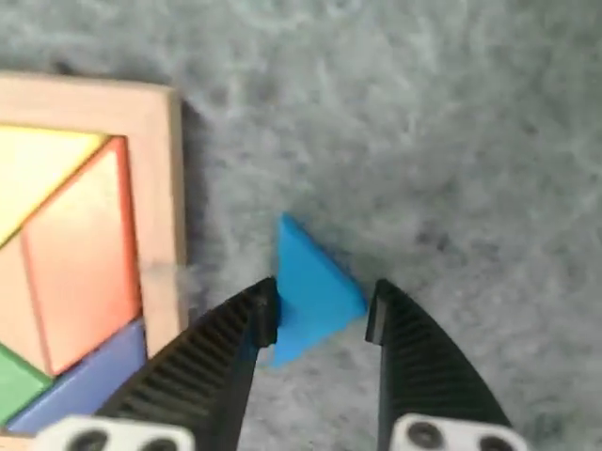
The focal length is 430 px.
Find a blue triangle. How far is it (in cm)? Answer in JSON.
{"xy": [315, 301], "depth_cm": 11.2}
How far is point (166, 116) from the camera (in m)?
0.092
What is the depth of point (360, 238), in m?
0.111
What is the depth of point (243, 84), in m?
0.095
